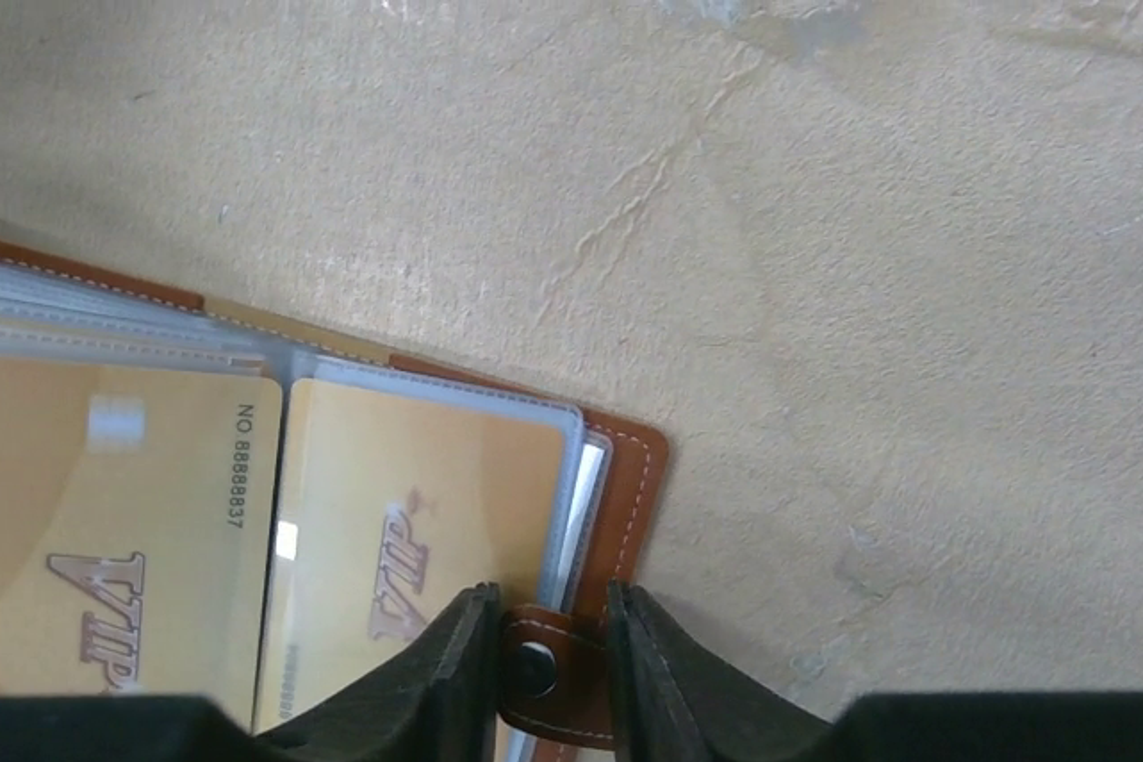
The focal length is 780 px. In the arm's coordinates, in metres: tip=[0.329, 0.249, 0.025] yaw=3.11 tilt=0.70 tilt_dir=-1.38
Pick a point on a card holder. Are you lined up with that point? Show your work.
Card holder: pixel (564, 714)
Going straight down, the gripper lands at: (559, 569)
Error right in the image ≈ 0.003 m
Error up in the image ≈ -0.024 m
Image right, in the arm's axes = (cos(yaw), sin(yaw)) = (cos(3.11), sin(3.11)) = (-1.000, 0.032)
Image up, in the arm's axes = (-sin(yaw), cos(yaw)) = (-0.032, -1.000)
Move = error right × image right + error up × image up = 0.003 × (-1.000, 0.032) + (-0.024) × (-0.032, -1.000) = (-0.002, 0.024) m
Goal = tip + move = (0.329, 0.249) + (-0.002, 0.024) = (0.327, 0.273) m
Length of the move = √((-0.002)² + 0.024²) = 0.024 m
Lined up (within 0.02 m)? 0.024 ≥ 0.02, so no
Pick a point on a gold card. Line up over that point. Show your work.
Gold card: pixel (102, 464)
Going straight down, the gripper lands at: (559, 569)
Error right in the image ≈ -0.073 m
Error up in the image ≈ 0.024 m
Image right, in the arm's axes = (cos(yaw), sin(yaw)) = (cos(3.11), sin(3.11)) = (-1.000, 0.032)
Image up, in the arm's axes = (-sin(yaw), cos(yaw)) = (-0.032, -1.000)
Move = error right × image right + error up × image up = -0.073 × (-1.000, 0.032) + 0.024 × (-0.032, -1.000) = (0.072, -0.026) m
Goal = tip + move = (0.329, 0.249) + (0.072, -0.026) = (0.401, 0.223) m
Length of the move = √(0.072² + (-0.026)²) = 0.077 m
Lined up already (within 0.02 m)? 0.077 ≥ 0.02, so no
